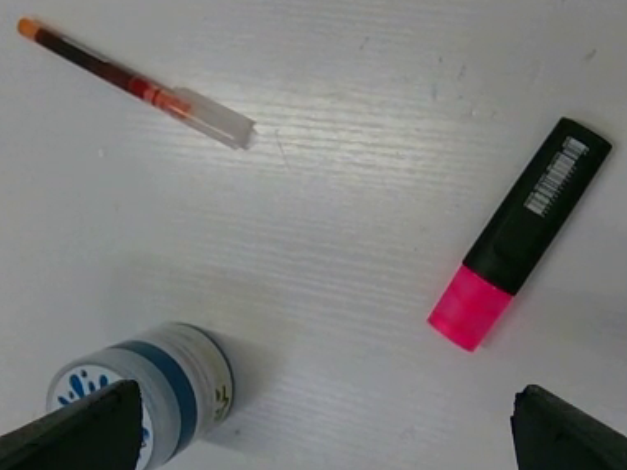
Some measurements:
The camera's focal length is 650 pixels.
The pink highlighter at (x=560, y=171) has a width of 26 millimetres.
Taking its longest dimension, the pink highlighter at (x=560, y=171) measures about 104 millimetres.
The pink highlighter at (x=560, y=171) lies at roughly 261 millimetres from the camera.
